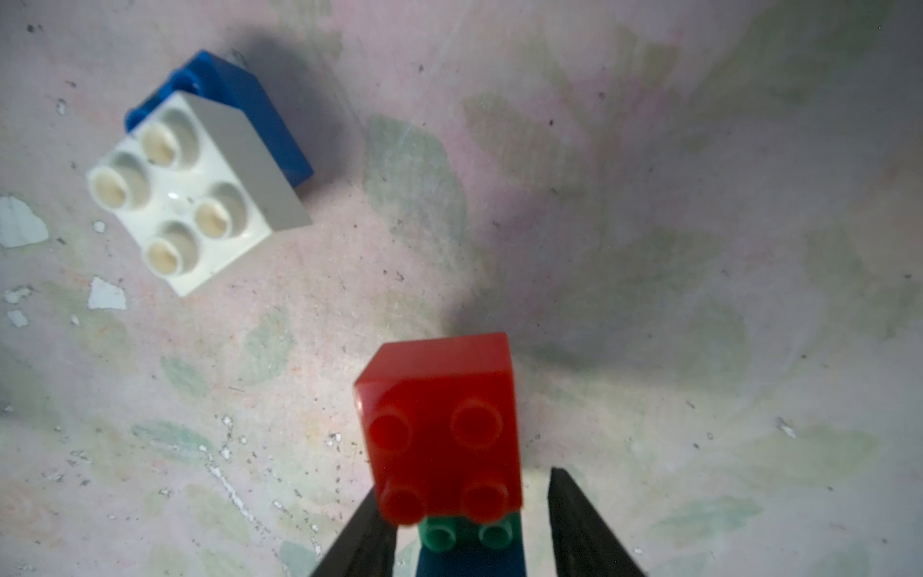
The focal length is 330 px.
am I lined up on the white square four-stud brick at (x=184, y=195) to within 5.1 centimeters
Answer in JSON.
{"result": false}
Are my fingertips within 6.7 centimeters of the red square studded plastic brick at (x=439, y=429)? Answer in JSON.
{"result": true}
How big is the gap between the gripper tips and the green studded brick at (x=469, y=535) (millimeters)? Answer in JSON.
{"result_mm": 14}
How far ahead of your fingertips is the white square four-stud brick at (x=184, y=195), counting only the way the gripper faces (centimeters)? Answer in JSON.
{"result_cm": 1.3}
